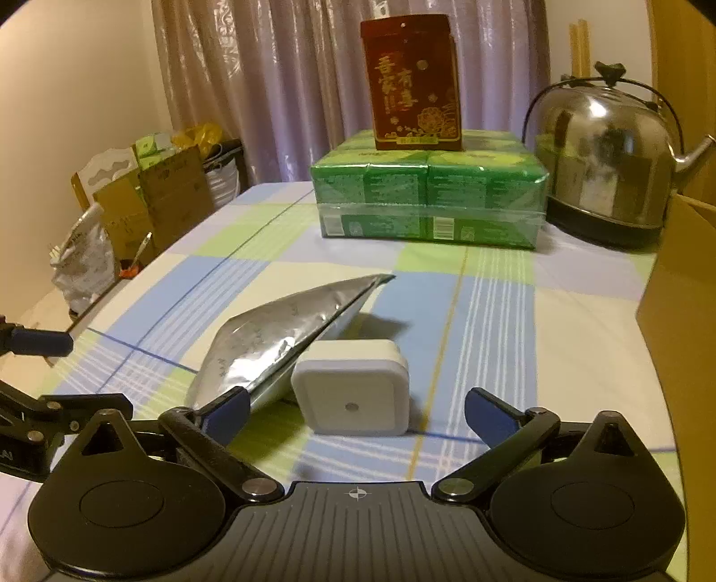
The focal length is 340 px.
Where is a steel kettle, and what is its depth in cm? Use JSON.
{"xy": [603, 142], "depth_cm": 28.4}
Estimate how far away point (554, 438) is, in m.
0.073
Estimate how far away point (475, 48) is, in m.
0.898
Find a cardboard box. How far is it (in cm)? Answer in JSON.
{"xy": [165, 198], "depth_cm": 94.9}
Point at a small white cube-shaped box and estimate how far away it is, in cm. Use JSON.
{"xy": [349, 384], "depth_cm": 17.1}
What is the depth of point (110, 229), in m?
0.897
